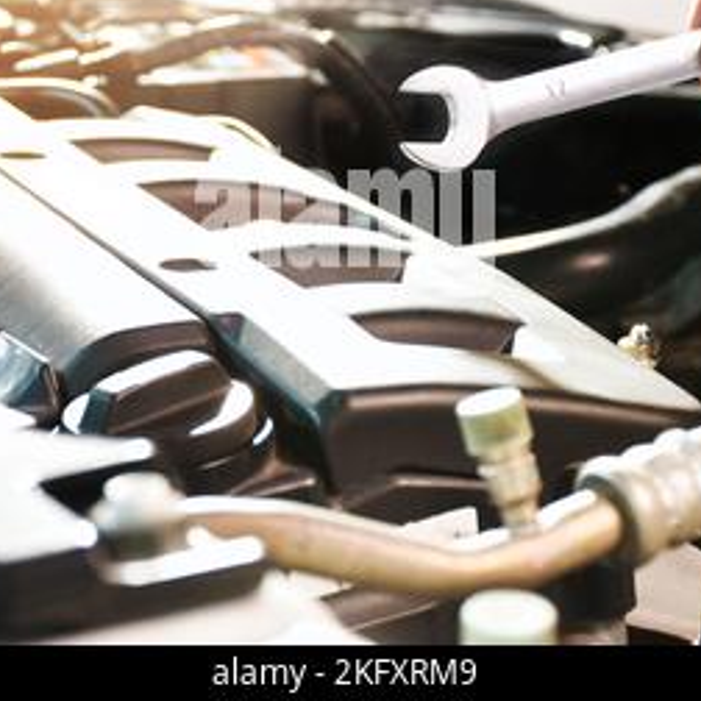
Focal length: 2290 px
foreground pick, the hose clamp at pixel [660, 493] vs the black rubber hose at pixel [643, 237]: The hose clamp.
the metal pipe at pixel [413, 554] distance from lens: 77.5 centimeters.
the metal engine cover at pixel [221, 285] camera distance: 99.0 centimeters.
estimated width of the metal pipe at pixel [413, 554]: 1.9 centimeters.
